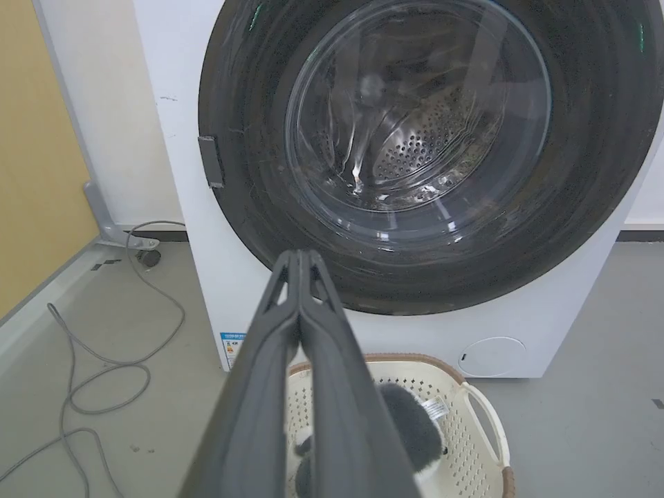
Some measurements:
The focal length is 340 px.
Say the depth of pixel column 550, row 168. Tell me briefly. Answer: Pixel column 550, row 168 sits about 0.405 metres away.
Which one is closer up, pixel column 584, row 270 or pixel column 173, row 167? Tell me briefly. Answer: Pixel column 173, row 167 is in front.
How much distance separates the camera from pixel column 52, row 77? Tell me briefly. Answer: I'd estimate 0.799 metres.
Who's closer to the camera, pixel column 514, row 213 or pixel column 13, row 77? Tell me briefly. Answer: Pixel column 514, row 213 is in front.
How much distance separates the camera from pixel column 600, row 111? Tell me briefly. Answer: 0.355 metres.
